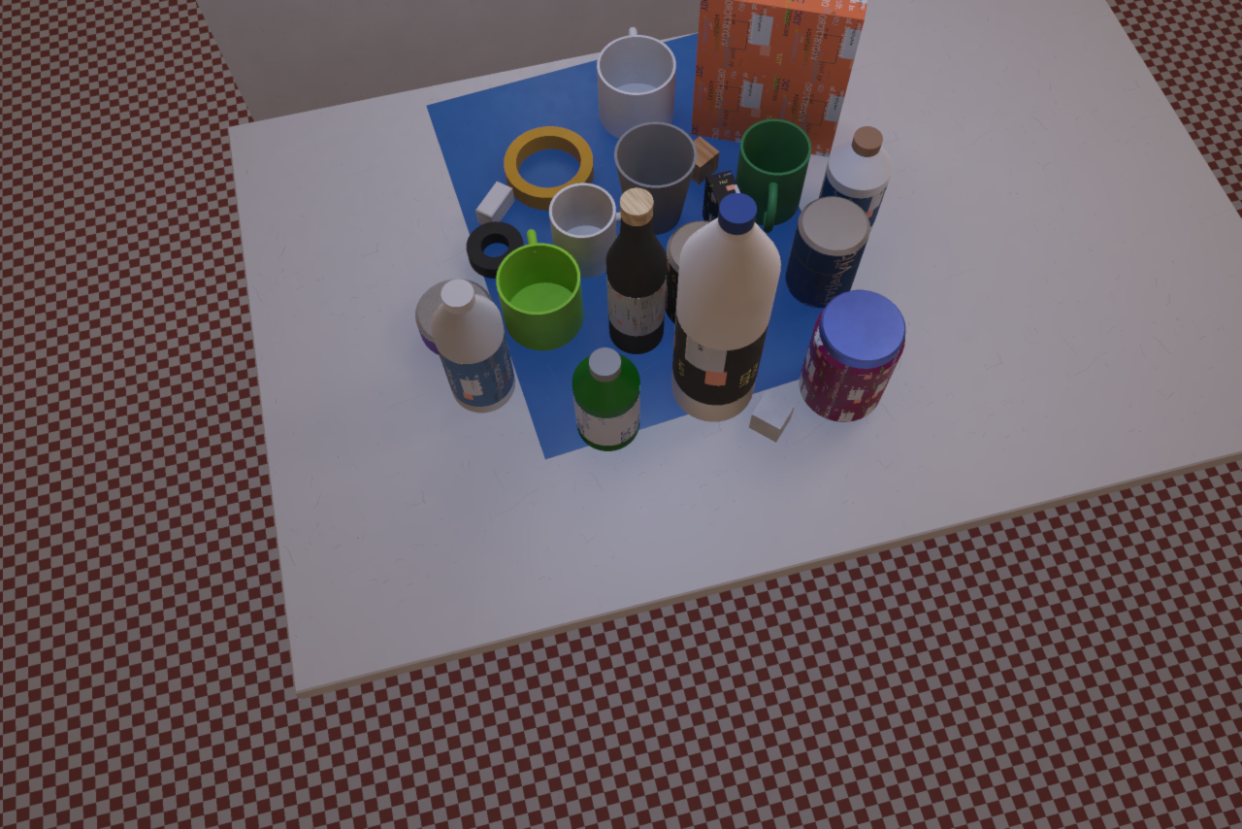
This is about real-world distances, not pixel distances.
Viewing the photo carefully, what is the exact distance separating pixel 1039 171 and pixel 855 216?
1.017 ft

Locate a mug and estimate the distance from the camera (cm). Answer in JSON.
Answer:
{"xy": [584, 218], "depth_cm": 119.6}

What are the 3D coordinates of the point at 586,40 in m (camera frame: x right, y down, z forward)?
(-0.051, -0.552, 1.548)

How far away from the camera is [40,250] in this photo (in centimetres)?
201.5

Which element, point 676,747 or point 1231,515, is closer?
point 676,747

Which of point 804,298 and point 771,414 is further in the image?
point 804,298

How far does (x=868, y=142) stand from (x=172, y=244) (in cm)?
145.9

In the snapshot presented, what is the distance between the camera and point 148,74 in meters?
2.20

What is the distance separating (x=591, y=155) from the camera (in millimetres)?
1226

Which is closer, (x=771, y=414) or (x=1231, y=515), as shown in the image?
(x=771, y=414)

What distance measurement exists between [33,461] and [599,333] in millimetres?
1217

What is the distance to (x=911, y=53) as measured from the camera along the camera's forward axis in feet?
4.33

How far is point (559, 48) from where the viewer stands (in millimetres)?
1548

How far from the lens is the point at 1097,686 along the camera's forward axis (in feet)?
5.37

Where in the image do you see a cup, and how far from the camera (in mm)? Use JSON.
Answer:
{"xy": [657, 165], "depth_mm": 1193}

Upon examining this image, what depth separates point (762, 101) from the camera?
119.1 cm

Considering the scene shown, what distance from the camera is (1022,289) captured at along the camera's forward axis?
1168 mm

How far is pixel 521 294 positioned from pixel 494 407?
143mm

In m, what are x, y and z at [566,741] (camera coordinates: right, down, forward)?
(-0.084, 0.502, 1.613)
